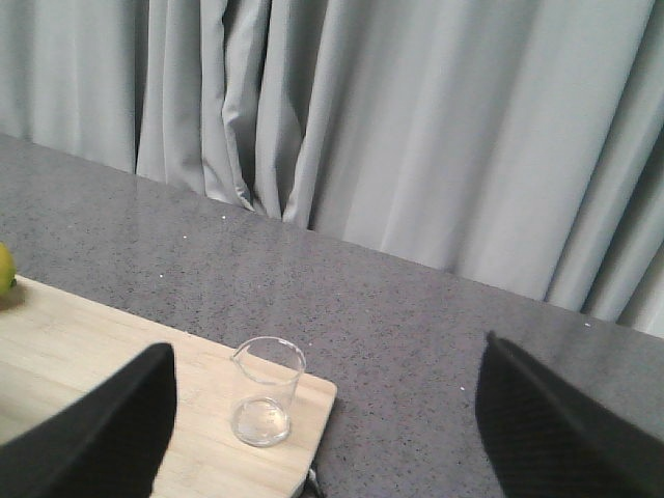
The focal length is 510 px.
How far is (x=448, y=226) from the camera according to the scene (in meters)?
0.700

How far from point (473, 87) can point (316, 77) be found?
0.650 ft

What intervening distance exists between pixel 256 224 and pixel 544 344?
1.330 ft

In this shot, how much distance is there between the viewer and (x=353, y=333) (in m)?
0.538

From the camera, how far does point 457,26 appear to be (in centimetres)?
59.5

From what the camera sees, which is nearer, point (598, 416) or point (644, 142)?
point (598, 416)

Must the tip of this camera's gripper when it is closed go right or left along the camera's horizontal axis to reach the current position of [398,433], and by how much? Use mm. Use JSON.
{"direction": "right", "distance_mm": 52}

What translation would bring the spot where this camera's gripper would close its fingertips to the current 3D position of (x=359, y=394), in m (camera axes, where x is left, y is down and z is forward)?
(-0.021, 0.108, 0.339)

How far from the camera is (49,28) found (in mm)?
769

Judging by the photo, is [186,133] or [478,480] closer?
[478,480]

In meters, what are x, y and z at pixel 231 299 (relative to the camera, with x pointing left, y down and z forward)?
(0.112, 0.066, 0.548)

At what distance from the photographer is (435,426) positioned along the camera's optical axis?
0.441 m

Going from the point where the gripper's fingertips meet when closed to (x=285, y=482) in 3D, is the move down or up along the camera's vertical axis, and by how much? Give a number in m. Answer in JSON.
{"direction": "down", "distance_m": 0.130}

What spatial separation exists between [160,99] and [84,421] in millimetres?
719

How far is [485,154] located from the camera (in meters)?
0.663

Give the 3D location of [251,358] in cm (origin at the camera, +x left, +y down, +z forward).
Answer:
(6.0, 8.6, 36.5)

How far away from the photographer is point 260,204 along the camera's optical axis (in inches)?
30.12

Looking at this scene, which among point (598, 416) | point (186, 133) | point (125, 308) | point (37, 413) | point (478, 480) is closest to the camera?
point (598, 416)

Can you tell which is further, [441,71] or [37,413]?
[441,71]

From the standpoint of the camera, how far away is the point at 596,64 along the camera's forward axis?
1.888 ft

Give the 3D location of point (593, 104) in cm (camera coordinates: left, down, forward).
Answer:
(-29.6, -15.4, 58.8)

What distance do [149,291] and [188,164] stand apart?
29.0 centimetres

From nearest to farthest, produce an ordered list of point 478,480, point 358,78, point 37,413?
point 37,413
point 478,480
point 358,78

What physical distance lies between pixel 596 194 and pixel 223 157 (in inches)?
19.64

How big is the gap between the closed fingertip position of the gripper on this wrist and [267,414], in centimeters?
28.6

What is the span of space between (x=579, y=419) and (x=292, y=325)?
18.11 inches

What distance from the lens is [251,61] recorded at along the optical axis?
2.178 feet
